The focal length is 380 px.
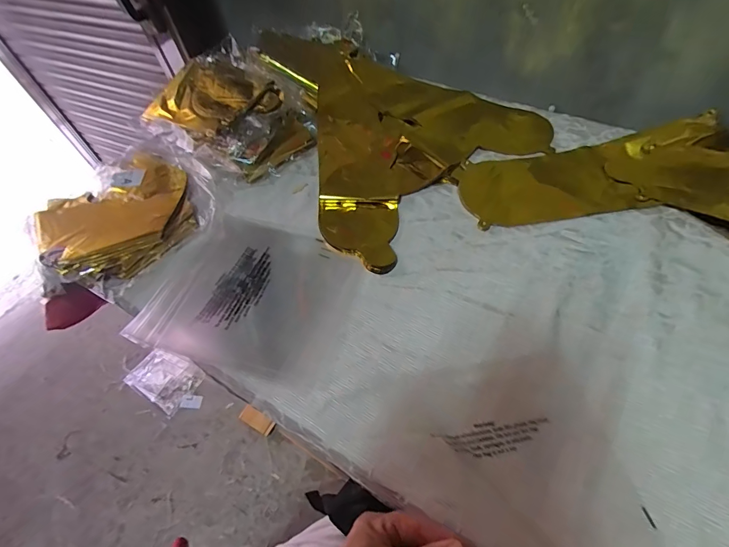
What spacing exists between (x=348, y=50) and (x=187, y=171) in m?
0.36

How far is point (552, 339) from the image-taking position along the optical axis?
0.40 meters

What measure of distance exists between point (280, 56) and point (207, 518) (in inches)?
42.91

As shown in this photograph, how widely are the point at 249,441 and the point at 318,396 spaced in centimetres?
83.7

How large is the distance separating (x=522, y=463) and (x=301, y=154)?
0.49m

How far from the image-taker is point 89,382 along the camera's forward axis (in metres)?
1.29

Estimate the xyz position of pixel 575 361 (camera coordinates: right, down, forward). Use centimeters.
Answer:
(21.1, 8.8, 38.3)

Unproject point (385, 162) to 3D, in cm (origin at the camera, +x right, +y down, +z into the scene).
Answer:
(3.1, -16.5, 56.7)

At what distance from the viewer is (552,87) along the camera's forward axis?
58.8 cm

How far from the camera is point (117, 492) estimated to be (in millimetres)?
1024

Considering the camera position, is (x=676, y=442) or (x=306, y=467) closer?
(x=676, y=442)

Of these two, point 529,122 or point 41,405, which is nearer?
point 529,122

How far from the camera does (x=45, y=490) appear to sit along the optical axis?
3.382ft

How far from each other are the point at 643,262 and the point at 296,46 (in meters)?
0.60

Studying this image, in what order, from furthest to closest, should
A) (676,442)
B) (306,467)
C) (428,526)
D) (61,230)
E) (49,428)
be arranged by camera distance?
(49,428) > (306,467) > (61,230) > (676,442) > (428,526)

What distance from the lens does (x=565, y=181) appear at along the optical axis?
1.694ft

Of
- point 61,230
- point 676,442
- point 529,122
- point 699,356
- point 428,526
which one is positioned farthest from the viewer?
point 529,122

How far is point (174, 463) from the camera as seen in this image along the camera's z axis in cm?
107.8

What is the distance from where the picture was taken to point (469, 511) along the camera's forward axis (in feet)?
1.02

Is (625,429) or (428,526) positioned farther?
(625,429)

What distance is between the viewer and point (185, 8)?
0.73 metres

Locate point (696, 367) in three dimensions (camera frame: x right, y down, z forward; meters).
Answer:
(0.319, 0.090, 0.368)

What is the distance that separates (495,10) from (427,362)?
0.52 m
